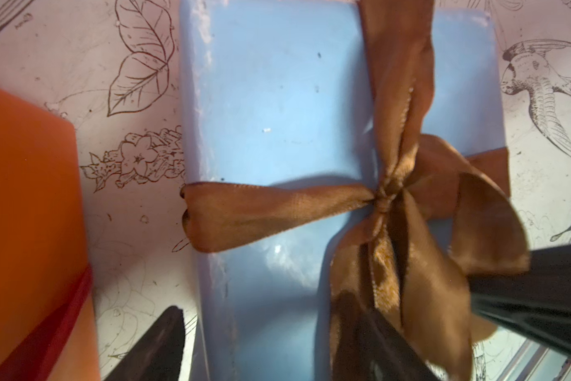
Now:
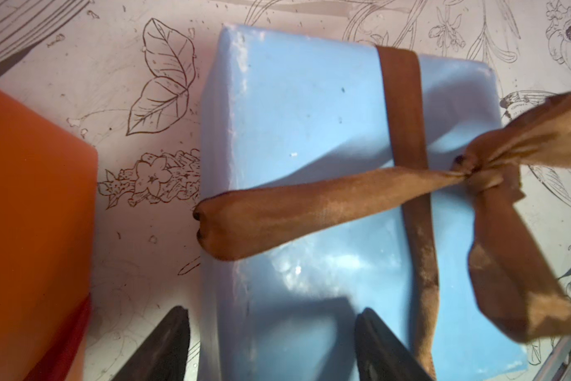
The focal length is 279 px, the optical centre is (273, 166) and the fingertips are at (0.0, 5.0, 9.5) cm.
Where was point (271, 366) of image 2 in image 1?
[253, 343]
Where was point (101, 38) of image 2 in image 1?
[71, 14]
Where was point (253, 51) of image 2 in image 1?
[216, 18]
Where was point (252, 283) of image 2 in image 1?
[229, 265]
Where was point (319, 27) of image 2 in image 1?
out of view
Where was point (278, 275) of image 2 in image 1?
[257, 254]
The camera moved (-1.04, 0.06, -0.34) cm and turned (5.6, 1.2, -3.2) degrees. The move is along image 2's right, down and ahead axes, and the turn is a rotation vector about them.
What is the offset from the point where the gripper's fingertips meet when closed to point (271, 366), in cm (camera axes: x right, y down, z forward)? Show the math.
Match in image 1: (253, 343)
Lens distortion: small
Corrected for the turn = (253, 343) rotated by (-5.6, -1.2, 3.2) degrees = (234, 383)
Shift in x = 234 - 271 = -37 px
Pixels from centre = 234 - 273 = -39 px
Depth = (focal length × move right - pixels from centre × move ahead) / shift = (279 × (-1.04) - (-39) × (-0.34)) / (-37) = (-290.16 - 13.26) / (-37) = -303.42 / (-37) = 8.2 cm
Right of the camera ≈ -0.1 cm
Down from the camera ≈ 5.5 cm
Offset = (right, down, depth) - fingertips = (-0.1, 5.5, 8.2) - (0.0, 5.0, 9.5) = (-0.1, 0.5, -1.3) cm
If I closed now, would that point be between the fingertips? yes
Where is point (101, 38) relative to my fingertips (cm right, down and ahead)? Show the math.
Match in image 1: (71, 14)
Lens distortion: small, but non-square pixels can throw off triangulation
Estimated depth ≈ 15.5 cm
Right of the camera ≈ -9.6 cm
Down from the camera ≈ -6.7 cm
Offset = (right, down, depth) - fingertips = (-9.6, -6.7, 15.5) - (0.0, 5.0, 9.5) = (-9.6, -11.7, 6.0) cm
If I closed now, would that point be between the fingertips? no
